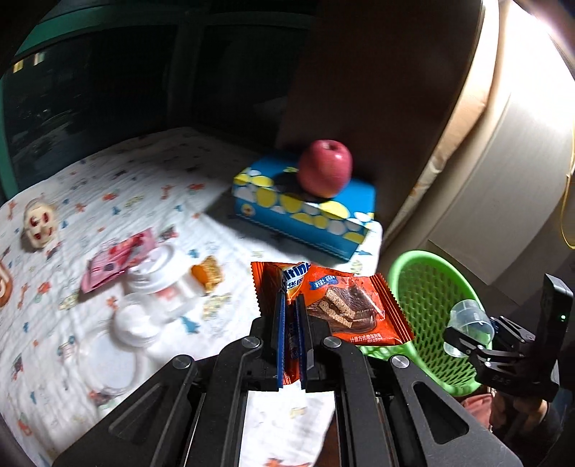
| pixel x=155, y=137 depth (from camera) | 53.7 cm |
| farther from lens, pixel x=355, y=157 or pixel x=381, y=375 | pixel x=355, y=157 |
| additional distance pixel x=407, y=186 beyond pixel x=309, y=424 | 20.3 cm |
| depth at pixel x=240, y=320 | 26.3 cm |
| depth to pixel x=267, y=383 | 6.5 cm |
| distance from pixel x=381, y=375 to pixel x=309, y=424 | 18.7 cm |
